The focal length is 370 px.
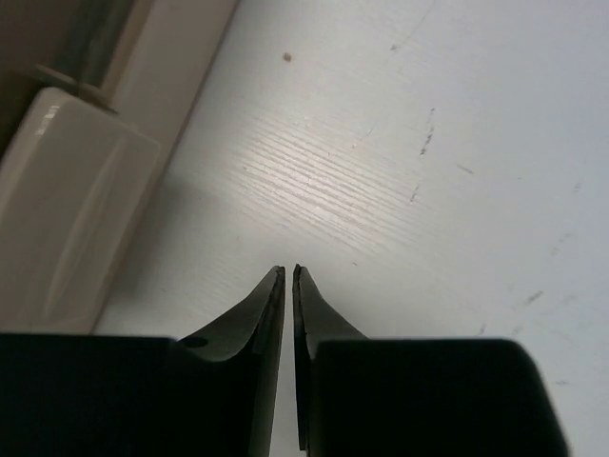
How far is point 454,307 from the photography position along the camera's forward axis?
9.78 inches

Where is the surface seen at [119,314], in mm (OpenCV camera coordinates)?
(-128, 55, 255)

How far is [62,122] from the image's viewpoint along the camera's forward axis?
143 millimetres

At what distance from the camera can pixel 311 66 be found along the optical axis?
0.251 m

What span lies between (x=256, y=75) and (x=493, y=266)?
0.672 feet

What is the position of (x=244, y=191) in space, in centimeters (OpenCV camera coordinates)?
(-4.1, -2.9, 25.3)

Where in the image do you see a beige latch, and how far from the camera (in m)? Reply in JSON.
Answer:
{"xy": [71, 190], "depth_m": 0.160}

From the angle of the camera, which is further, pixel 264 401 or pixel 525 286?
pixel 525 286

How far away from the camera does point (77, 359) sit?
0.110ft

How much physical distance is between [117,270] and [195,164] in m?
0.091

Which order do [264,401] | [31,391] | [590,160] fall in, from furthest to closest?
[590,160]
[264,401]
[31,391]

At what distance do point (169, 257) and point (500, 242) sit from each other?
0.223 metres

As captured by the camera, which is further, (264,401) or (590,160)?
(590,160)

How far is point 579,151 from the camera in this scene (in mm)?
245

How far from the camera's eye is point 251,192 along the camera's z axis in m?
0.253

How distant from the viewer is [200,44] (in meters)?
0.232

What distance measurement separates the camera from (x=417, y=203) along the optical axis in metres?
0.249

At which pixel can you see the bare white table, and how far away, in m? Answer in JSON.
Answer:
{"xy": [428, 143], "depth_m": 0.249}

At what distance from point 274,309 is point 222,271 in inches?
6.31
